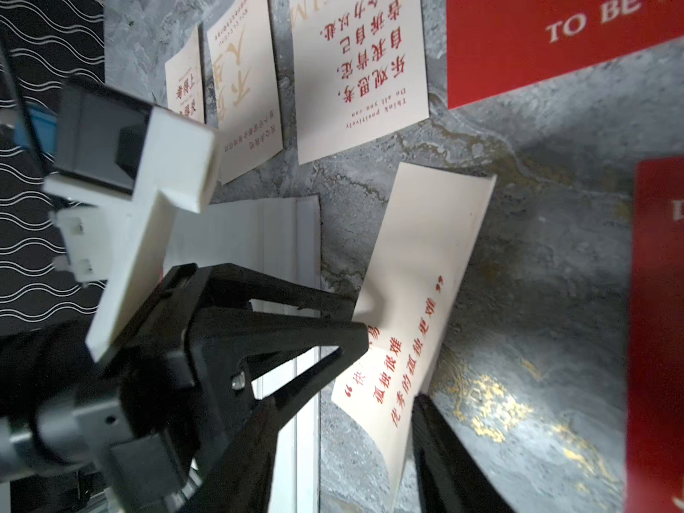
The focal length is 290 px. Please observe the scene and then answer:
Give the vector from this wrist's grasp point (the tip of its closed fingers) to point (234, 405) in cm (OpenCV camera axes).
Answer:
(-4.5, 0.7, 2.0)

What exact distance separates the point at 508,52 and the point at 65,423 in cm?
22.4

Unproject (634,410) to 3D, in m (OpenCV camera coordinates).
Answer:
(0.100, 0.049, 0.097)

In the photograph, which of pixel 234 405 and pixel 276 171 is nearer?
pixel 234 405

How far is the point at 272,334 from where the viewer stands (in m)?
0.121

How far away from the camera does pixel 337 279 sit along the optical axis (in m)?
0.185

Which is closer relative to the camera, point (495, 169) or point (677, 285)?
point (677, 285)

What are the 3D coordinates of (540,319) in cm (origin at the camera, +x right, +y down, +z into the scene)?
(7.9, 2.3, 11.4)

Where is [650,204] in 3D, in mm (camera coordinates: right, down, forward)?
(101, -16, 92)

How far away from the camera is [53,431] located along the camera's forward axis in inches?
4.41

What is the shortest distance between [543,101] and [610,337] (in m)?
0.085

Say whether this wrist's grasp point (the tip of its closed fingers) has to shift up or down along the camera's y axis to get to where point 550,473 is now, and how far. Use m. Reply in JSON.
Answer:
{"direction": "down", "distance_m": 0.031}

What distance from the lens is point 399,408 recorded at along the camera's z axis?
15.7cm

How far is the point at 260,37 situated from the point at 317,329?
8.81 inches

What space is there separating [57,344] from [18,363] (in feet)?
0.039

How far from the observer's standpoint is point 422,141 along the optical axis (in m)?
0.143

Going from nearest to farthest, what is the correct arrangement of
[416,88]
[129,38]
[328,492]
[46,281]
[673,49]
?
[673,49], [416,88], [328,492], [129,38], [46,281]

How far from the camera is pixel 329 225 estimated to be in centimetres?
18.7

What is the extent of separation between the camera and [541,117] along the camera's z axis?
111 mm

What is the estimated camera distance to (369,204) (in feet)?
0.544

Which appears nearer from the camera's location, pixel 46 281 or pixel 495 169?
pixel 495 169

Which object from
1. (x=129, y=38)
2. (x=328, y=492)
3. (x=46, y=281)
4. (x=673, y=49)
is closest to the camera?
(x=673, y=49)

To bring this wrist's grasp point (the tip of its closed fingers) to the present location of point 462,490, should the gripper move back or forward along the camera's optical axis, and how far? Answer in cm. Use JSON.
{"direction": "back", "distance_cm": 3.6}

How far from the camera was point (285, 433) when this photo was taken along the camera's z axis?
0.711 feet

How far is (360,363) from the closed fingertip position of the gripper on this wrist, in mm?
79

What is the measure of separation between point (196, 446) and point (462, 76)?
7.35 inches

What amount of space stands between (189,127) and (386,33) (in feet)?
0.388
